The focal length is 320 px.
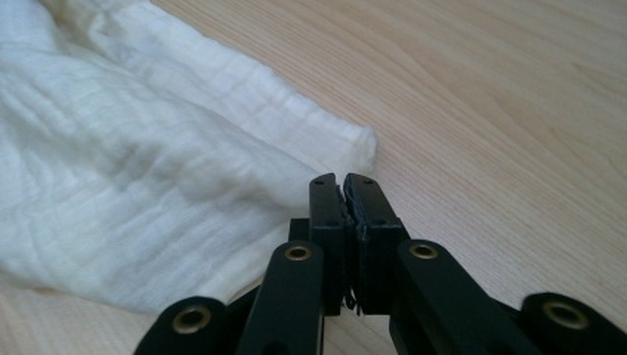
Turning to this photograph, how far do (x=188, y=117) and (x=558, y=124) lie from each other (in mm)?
186

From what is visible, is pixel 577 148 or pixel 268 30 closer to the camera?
pixel 577 148

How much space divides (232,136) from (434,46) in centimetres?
13.7

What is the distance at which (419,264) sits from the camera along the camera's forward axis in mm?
66

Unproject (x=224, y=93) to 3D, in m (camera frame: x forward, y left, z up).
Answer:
(0.172, 0.047, 0.045)

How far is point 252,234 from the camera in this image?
12.4 centimetres

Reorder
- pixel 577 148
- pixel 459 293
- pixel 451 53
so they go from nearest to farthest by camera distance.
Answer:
pixel 459 293 < pixel 577 148 < pixel 451 53

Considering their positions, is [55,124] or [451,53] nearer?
[55,124]

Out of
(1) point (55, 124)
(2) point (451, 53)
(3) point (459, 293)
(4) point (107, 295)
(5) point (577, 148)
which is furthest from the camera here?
(2) point (451, 53)

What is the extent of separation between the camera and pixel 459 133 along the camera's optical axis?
0.534 ft

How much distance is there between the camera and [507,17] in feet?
0.69

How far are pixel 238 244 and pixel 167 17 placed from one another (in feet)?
0.52

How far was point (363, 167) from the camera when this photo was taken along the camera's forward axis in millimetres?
150

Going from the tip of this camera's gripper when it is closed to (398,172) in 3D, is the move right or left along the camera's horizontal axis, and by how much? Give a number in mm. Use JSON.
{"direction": "right", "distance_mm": 32}

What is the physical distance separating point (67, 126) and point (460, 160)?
6.74 inches

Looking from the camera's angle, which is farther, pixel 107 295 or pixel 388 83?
pixel 388 83

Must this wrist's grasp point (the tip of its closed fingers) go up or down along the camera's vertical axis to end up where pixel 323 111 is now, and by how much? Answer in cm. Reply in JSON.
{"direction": "up", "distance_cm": 4.3}

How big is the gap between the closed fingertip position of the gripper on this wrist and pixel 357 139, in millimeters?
56

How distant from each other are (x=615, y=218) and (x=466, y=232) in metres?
0.07

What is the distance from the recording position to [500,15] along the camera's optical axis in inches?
8.25

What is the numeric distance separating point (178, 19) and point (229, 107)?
0.254 feet

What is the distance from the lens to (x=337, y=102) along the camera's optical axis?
0.17 metres

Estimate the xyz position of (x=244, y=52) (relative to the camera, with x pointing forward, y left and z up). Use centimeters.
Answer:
(18.7, 3.9, 7.4)

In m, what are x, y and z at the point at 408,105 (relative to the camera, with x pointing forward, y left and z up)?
(0.171, -0.052, 0.039)

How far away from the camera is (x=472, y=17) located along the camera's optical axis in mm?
208

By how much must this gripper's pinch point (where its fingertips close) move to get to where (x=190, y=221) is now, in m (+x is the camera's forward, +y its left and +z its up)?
(0.008, 0.055, -0.008)

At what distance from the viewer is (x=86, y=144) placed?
12.4 centimetres
